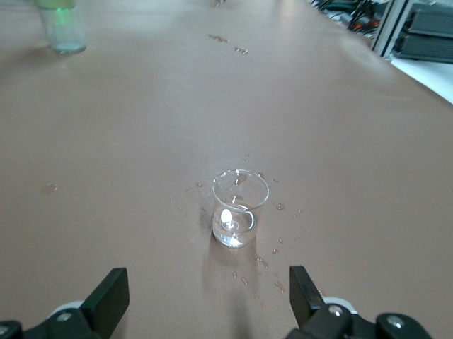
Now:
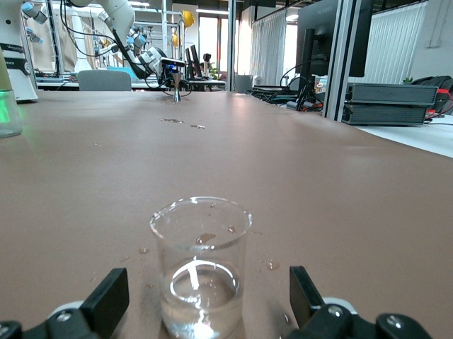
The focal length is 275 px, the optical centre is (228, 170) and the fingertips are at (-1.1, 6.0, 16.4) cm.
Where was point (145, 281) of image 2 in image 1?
[201, 206]
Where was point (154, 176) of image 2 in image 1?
[203, 116]
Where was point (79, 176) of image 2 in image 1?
[144, 109]
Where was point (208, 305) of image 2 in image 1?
[237, 229]
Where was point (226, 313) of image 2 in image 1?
[246, 234]
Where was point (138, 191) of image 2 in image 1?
[190, 130]
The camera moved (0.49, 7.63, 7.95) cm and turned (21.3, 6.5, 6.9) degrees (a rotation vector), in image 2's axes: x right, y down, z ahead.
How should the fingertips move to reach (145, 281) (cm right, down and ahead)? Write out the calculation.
Same point in image 1: (201, 206)
Lens distortion: small
Corrected for the turn = (201, 206) rotated by (-21.3, -6.5, -6.9) degrees = (175, 328)
Disparity in y = 328 - 281 = 47 px
Pixels from centre = 328 - 170 = 158 px
Depth = (focal length × move down - pixels from centre × move ahead) / disparity = (275 × 7.63 - 158 × 7.95) / 47 = (2098.25 - 1256.1) / 47 = 842.15 / 47 = 17.9 cm
Right of the camera = (x - centre x) × depth / focal length = (145 - 228) × 17.9 / 275 = -5.4 cm
Down from the camera = (y - centre y) × depth / focal length = (281 - 170) × 17.9 / 275 = 7.2 cm
Offset = (right, down, depth) - fingertips = (-5.4, 7.2, 17.9) - (-1.1, 6.0, 16.4) = (-4.3, 1.2, 1.5) cm
Would closing now pinch that exact spot? maybe
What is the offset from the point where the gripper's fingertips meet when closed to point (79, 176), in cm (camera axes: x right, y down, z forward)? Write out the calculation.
Same point in image 1: (144, 109)
Lens distortion: small
Corrected for the turn = (144, 109) rotated by (-21.3, -6.5, -6.9) degrees = (108, 225)
Disparity in y = 225 - 176 = 49 px
Pixels from centre = 225 - 170 = 55 px
Depth = (focal length × move down - pixels from centre × move ahead) / disparity = (275 × 7.63 - 55 × 7.95) / 49 = (2098.25 - 437.25) / 49 = 1661 / 49 = 33.9 cm
Right of the camera = (x - centre x) × depth / focal length = (79 - 228) × 33.9 / 275 = -18.4 cm
Down from the camera = (y - centre y) × depth / focal length = (176 - 170) × 33.9 / 275 = 0.7 cm
Offset = (right, down, depth) - fingertips = (-18.4, 0.7, 33.9) - (-1.1, 6.0, 16.4) = (-17.3, -5.3, 17.5) cm
Would closing now pinch that exact spot? no
